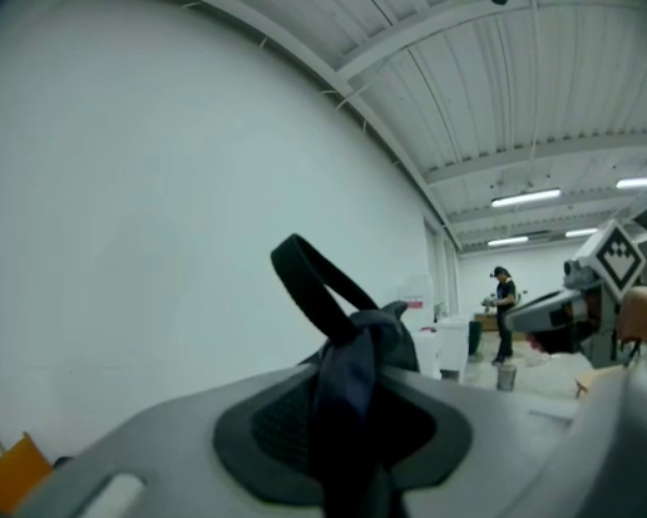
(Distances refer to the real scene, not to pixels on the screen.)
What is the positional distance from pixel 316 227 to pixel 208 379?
1.032 metres

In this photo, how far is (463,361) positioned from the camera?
2214 mm

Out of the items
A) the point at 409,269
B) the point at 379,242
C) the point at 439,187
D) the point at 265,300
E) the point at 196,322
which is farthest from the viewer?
the point at 439,187

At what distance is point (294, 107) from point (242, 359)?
5.460 feet

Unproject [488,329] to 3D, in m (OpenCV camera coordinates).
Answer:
(4.966, 2.030, 4.349)

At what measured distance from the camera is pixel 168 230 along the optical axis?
0.638 metres

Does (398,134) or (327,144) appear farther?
(398,134)

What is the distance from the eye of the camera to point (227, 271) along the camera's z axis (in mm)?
802

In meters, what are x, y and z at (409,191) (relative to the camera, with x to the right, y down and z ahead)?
(1.337, -1.080, 2.756)

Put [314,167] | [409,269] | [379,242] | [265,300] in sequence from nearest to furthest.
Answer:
1. [265,300]
2. [314,167]
3. [379,242]
4. [409,269]

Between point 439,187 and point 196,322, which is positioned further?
point 439,187

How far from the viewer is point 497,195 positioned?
2943mm

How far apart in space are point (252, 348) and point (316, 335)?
42.6 centimetres

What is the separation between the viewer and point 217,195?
800 millimetres

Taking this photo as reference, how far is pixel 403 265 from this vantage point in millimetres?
2198

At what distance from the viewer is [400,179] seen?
2.526 metres

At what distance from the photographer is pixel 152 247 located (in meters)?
0.587

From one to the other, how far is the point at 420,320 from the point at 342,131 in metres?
2.010

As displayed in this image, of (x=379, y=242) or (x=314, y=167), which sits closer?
(x=314, y=167)

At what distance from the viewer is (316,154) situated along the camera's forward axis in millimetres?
1320

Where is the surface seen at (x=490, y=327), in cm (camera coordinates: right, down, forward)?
(503.8, 198.8, 432.0)

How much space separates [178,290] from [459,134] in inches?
124.36

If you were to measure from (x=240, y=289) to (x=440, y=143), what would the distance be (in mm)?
2911
